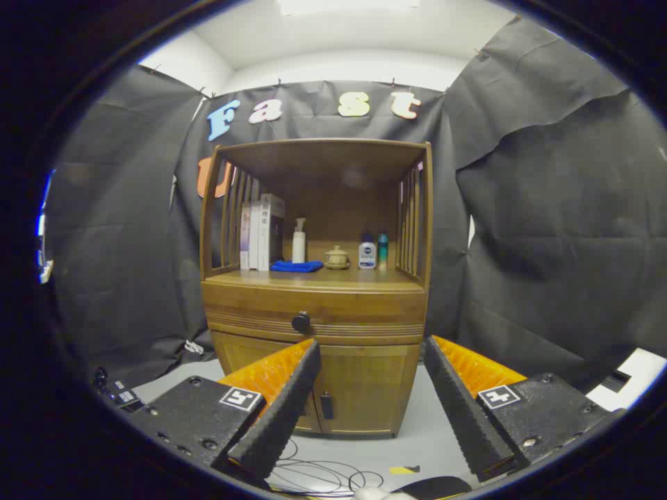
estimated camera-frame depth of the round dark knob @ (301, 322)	45.4 cm.
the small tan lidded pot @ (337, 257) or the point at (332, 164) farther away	The small tan lidded pot @ (337, 257).
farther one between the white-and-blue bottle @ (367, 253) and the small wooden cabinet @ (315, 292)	The white-and-blue bottle.
